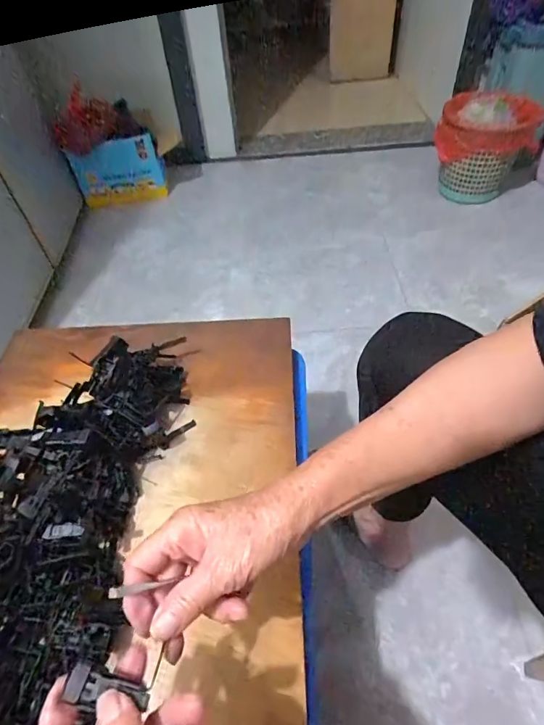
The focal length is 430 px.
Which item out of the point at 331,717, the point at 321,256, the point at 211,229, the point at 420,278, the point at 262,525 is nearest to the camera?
the point at 262,525

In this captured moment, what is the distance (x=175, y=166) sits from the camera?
136.6 centimetres

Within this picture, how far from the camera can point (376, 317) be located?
104.0 cm

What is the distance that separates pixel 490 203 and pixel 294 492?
4.267ft

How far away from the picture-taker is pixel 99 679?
0.789 ft

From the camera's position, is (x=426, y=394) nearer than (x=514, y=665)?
Yes

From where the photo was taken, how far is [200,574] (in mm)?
267

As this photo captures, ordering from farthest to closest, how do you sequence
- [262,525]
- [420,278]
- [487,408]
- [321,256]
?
[321,256]
[420,278]
[487,408]
[262,525]

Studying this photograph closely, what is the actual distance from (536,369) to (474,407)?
0.050m

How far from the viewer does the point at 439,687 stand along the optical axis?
22.99 inches

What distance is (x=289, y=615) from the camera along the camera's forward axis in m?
0.371

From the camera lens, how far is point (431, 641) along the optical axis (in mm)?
610

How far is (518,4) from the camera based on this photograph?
92.8 cm

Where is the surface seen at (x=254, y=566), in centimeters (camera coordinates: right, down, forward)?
(-1.1, 12.6, 26.5)

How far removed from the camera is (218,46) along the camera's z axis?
1208 millimetres

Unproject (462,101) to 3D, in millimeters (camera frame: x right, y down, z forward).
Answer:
(507, -696, 1143)

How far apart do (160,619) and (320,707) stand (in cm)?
47.3

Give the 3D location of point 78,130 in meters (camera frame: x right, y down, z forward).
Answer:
(-0.536, -0.643, 1.192)

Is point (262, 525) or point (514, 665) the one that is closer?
point (262, 525)

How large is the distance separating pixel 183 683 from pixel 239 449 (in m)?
0.211

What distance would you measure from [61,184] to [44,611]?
4.052ft

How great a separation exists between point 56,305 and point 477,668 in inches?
43.42

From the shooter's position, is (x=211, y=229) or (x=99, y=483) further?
(x=211, y=229)
